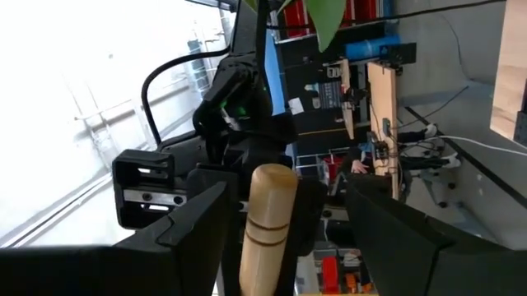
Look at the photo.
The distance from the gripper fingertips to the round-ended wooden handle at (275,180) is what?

Around 0.020 m.

